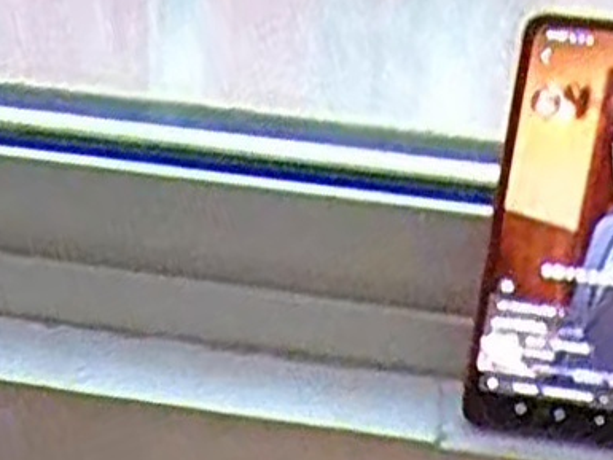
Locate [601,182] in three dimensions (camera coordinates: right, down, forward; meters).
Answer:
(0.109, -0.018, 0.449)

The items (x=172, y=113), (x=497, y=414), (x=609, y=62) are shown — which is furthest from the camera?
(x=172, y=113)

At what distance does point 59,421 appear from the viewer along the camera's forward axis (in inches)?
19.69

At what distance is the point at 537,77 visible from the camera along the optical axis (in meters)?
0.438

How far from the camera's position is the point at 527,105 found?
0.440 meters

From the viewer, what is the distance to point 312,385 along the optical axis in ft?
1.640

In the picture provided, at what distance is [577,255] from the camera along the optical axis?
18.17 inches

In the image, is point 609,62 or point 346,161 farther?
point 346,161

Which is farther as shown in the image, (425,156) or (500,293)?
(425,156)

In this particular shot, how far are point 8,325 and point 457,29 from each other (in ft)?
0.808

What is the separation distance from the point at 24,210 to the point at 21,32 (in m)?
0.112

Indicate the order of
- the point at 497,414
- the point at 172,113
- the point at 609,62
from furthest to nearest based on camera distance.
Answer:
the point at 172,113
the point at 497,414
the point at 609,62

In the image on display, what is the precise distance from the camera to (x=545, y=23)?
427 mm

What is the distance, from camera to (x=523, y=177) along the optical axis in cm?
44.9

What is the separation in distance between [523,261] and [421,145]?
0.272 feet

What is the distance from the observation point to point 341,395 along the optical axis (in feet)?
1.623

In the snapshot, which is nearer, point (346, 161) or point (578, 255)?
point (578, 255)

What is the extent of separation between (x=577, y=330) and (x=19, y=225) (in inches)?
9.40

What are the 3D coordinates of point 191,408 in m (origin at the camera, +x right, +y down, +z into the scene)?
(-0.047, 0.073, 0.489)

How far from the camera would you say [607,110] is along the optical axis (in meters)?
0.442

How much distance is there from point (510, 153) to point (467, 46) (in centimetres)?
13.5

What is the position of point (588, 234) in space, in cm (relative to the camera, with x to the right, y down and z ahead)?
(10.6, 0.2, 45.6)

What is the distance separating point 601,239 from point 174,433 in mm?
189
